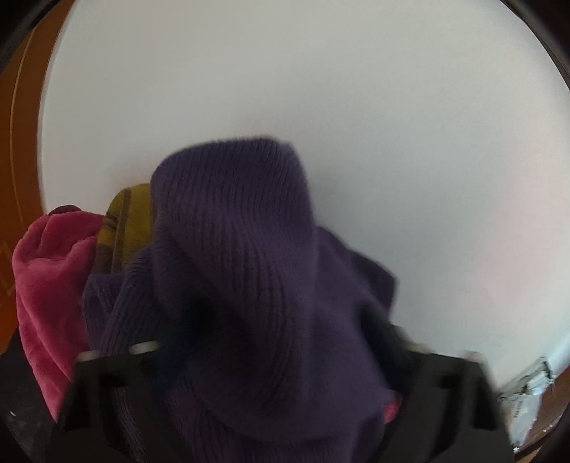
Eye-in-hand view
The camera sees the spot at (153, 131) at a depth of 30.7 centimeters.
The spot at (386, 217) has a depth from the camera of 32.1 centimeters.
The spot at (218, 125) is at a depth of 29.1 centimeters.
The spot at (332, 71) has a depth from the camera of 22.5 centimeters.
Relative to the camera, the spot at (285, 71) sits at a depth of 23.5 centimeters.
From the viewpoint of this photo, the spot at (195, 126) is 29.5 centimeters away.
